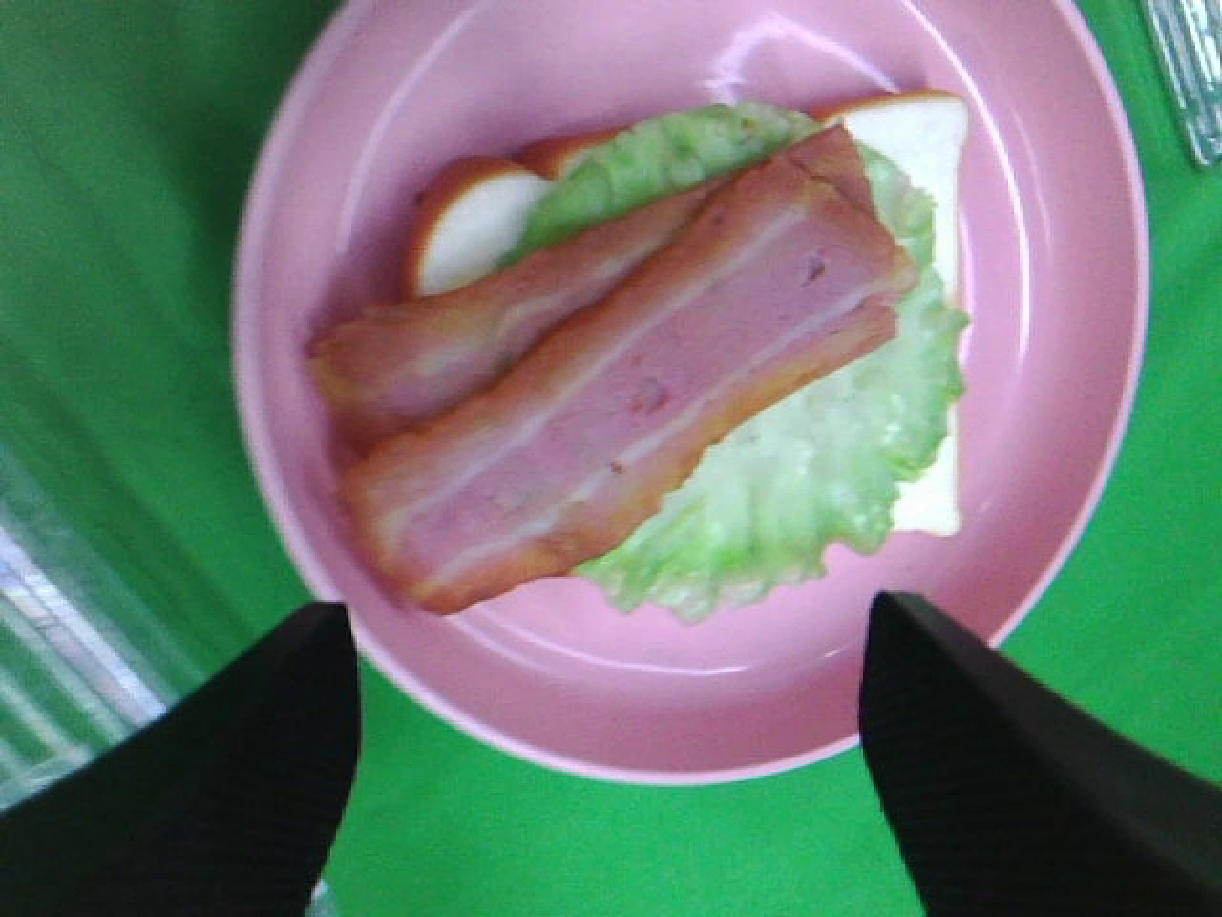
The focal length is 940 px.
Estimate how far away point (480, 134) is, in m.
0.197
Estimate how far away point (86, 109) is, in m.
0.184
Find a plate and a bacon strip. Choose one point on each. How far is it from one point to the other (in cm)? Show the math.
Plate: at (575, 686), depth ≈ 23.0 cm
Bacon strip: at (401, 363), depth ≈ 19.0 cm
Gap in the image plane ≈ 8.4 cm
Depth gap = 23.0 - 19.0 = 4.0 cm
Total distance = sqrt(gap in the image plane^2 + depth gap^2) = sqrt(8.4^2 + 4.0^2) = 9.3 cm
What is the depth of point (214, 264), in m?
0.198
